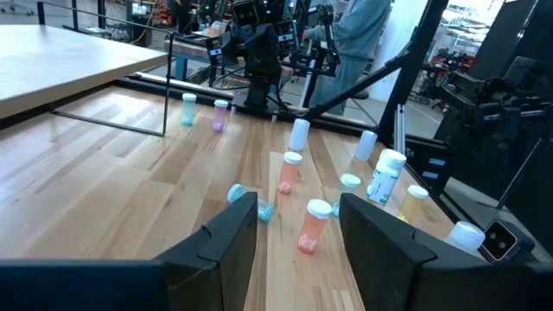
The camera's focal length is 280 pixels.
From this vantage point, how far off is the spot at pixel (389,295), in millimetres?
70

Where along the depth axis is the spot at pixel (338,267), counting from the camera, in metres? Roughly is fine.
0.32

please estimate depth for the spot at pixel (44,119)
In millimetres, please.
470

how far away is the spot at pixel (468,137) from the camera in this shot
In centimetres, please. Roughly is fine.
80

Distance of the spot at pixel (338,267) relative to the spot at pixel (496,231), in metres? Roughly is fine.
0.25

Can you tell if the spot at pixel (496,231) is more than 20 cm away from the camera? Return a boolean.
true

